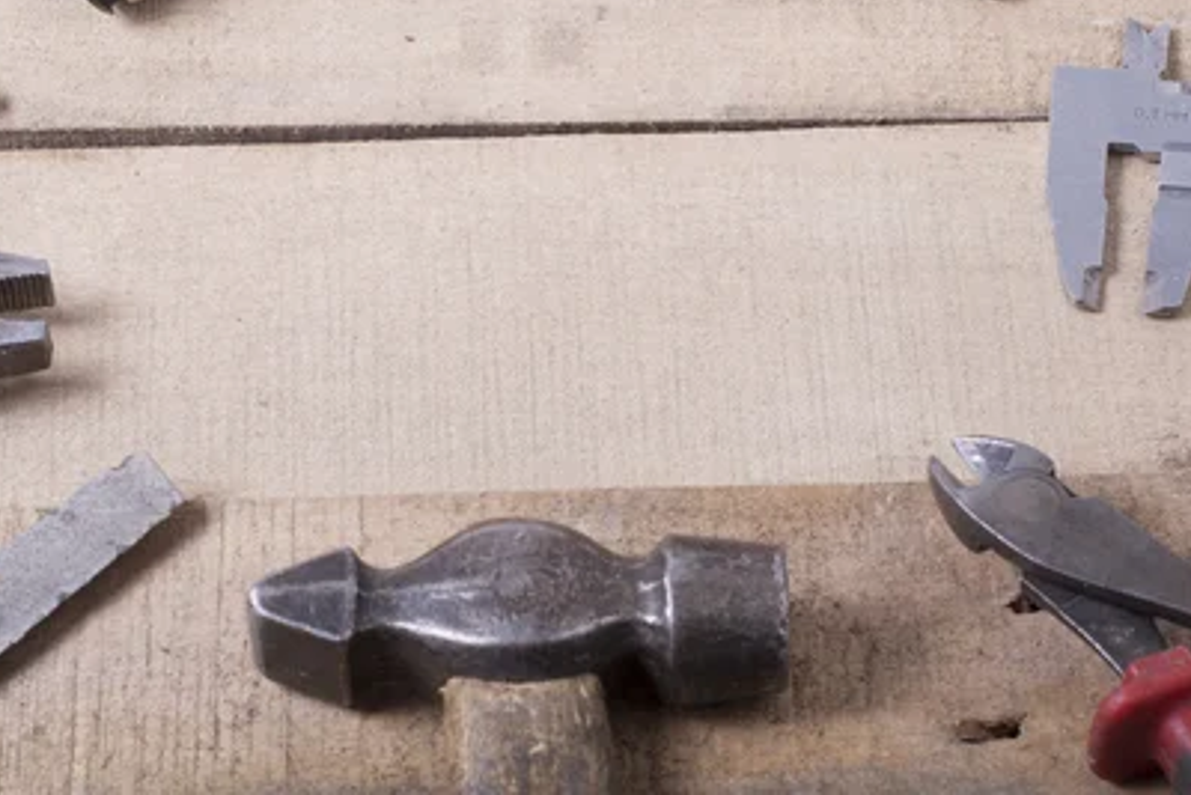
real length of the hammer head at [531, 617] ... 10.5 cm.
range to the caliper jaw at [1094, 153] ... 81.4 cm.
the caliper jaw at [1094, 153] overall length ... 6.0 cm.
